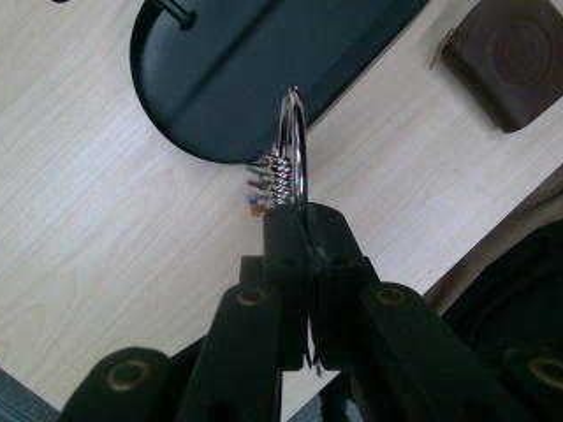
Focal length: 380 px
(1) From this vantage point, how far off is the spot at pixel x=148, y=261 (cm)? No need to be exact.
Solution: 33 cm
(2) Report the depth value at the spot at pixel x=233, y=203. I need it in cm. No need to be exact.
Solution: 34 cm
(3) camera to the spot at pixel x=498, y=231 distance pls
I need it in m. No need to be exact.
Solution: 0.44 m
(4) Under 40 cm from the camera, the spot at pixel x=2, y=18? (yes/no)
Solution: yes
